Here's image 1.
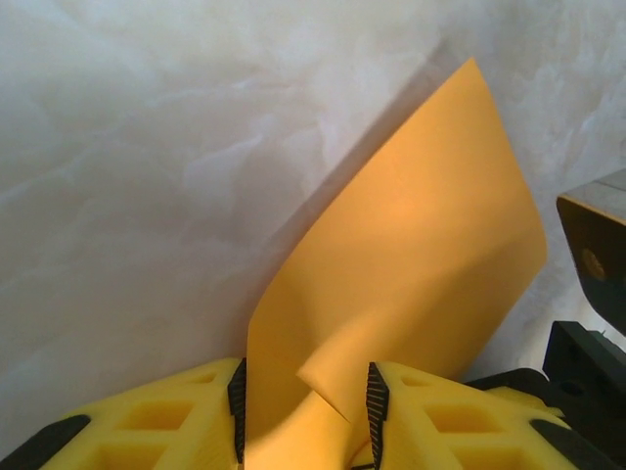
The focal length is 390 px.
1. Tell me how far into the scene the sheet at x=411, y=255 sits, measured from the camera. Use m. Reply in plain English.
I'd say 0.12 meters.
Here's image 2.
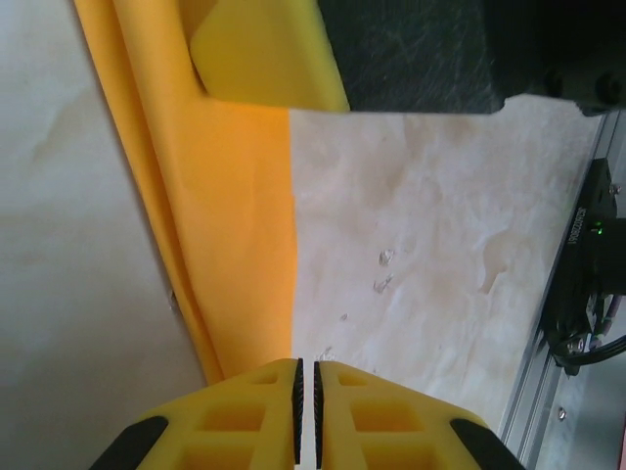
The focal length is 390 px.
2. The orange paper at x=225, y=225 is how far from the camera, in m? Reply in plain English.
The depth is 0.10 meters.
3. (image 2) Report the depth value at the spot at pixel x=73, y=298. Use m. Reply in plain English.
0.08 meters or so.
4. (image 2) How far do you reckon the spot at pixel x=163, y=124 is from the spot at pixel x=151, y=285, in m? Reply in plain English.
About 0.04 meters.
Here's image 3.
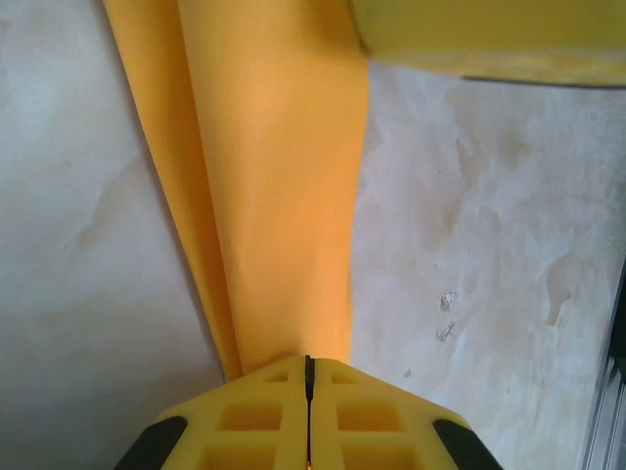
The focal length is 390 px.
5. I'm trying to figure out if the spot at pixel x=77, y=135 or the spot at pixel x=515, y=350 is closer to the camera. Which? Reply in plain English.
The spot at pixel x=77, y=135 is nearer.
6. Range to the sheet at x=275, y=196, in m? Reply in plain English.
It's about 0.09 meters away.
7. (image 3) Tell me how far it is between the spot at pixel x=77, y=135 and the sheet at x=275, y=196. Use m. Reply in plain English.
That's roughly 0.04 meters.
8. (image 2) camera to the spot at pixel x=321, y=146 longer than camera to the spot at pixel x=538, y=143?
no
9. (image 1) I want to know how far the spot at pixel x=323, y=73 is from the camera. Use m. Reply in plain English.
It's 0.10 meters away.
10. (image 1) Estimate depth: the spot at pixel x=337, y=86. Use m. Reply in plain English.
Close to 0.10 meters.
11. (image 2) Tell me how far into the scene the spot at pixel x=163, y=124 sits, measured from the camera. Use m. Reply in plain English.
Roughly 0.09 meters.
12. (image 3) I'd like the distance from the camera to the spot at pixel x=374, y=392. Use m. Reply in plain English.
That's 0.07 meters.
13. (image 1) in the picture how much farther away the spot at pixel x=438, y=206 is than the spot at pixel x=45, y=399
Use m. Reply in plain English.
By about 0.05 meters.
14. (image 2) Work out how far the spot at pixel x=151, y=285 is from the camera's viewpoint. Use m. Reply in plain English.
0.09 meters or so.
